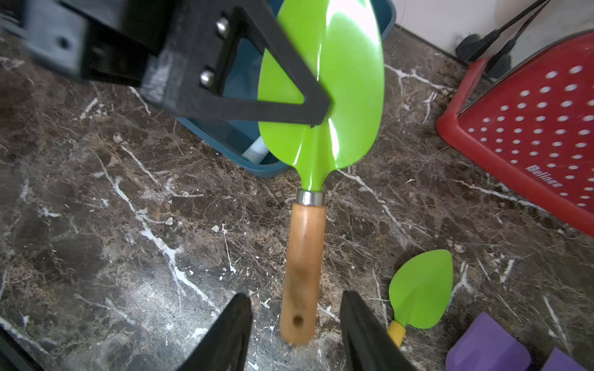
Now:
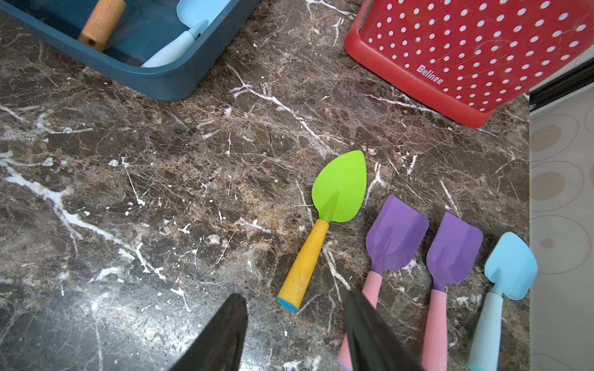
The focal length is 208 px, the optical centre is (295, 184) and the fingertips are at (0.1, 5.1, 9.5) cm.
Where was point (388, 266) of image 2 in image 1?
out of view
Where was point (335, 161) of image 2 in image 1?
[418, 258]
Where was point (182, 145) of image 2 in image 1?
[271, 218]
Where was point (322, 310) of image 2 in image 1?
out of view
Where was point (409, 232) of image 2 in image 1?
[501, 361]
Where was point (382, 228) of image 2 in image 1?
[465, 348]
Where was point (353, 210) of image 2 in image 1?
[435, 318]
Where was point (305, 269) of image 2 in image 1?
out of view
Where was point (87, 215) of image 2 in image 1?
[191, 275]
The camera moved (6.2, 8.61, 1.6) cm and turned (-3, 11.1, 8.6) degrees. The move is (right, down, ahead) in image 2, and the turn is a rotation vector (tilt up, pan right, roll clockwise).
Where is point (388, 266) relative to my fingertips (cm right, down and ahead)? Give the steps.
In image 1: out of view, so can't triangulate
Depth by eye ≈ 27.7 cm
Right of the camera ≈ 12.4 cm
Down from the camera ≈ 10.2 cm
From the fingertips = (right, down, depth) - fingertips = (12.4, 10.2, 27.7) - (0.1, 5.1, 9.5) = (12.3, 5.1, 18.2) cm
Would the fingertips close on that exact spot? no
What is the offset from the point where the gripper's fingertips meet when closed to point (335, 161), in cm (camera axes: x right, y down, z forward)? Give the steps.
In image 1: (418, 258)
Lens distortion: small, but non-square pixels can throw off triangulation
Depth by eye ≈ 29.5 cm
Right of the camera ≈ 5.6 cm
Down from the camera ≈ -3.0 cm
From the fingertips = (right, down, depth) - fingertips = (5.6, -3.0, 29.5) - (0.1, 5.1, 9.5) = (5.5, -8.1, 20.0) cm
Would the fingertips close on that exact spot? no
